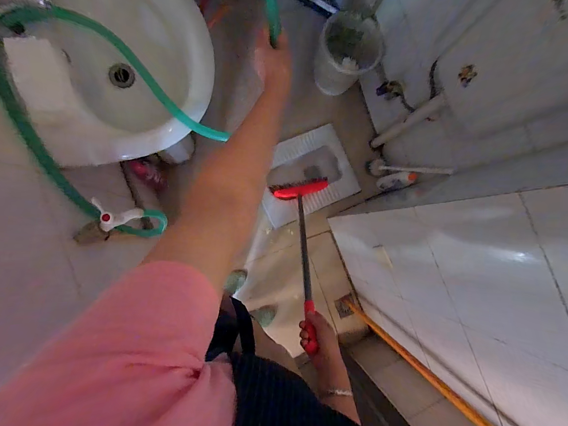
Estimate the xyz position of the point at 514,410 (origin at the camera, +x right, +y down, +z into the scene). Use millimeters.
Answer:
(548, 468, 589)

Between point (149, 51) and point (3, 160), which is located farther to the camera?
point (149, 51)

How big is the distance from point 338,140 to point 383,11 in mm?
561

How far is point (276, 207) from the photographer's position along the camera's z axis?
1283mm

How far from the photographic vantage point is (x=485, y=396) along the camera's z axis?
66.6 cm

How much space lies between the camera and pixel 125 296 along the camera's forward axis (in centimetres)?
16.6

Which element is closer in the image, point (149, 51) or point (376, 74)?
point (149, 51)

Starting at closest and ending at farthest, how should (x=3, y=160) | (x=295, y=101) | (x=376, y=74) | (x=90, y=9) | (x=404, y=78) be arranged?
(x=3, y=160) < (x=90, y=9) < (x=404, y=78) < (x=376, y=74) < (x=295, y=101)

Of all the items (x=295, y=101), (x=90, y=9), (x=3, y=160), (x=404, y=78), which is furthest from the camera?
(x=295, y=101)

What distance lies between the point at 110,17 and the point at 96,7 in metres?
0.030

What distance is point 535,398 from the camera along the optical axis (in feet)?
1.751

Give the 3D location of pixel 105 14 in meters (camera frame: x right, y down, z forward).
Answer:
(-0.442, -0.492, 0.615)

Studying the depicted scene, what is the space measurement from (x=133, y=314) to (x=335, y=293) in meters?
1.292

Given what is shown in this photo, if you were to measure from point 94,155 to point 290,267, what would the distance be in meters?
0.983

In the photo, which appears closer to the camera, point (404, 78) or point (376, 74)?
point (404, 78)

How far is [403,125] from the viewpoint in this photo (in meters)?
1.134

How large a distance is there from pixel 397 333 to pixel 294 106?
48.08 inches

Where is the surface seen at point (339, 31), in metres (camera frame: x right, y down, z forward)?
(0.260, -0.848, 1.161)

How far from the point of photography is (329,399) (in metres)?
0.430

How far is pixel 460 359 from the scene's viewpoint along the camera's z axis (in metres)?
0.717

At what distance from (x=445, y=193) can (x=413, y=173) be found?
187mm

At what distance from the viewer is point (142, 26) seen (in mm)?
615

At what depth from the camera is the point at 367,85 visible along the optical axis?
128.1 centimetres
